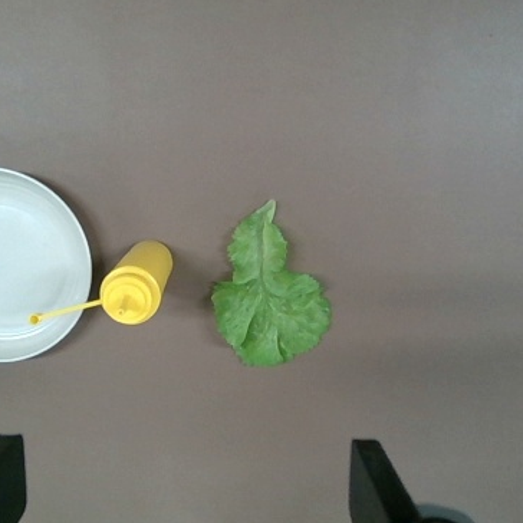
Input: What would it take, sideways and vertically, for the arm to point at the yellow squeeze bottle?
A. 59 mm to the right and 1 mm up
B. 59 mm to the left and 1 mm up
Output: B. 59 mm to the left and 1 mm up
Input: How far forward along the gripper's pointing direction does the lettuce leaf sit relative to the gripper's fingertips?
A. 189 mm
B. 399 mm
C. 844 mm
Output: B. 399 mm
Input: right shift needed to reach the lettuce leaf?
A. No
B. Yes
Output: B. Yes
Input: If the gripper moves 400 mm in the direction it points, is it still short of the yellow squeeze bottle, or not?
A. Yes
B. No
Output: B. No
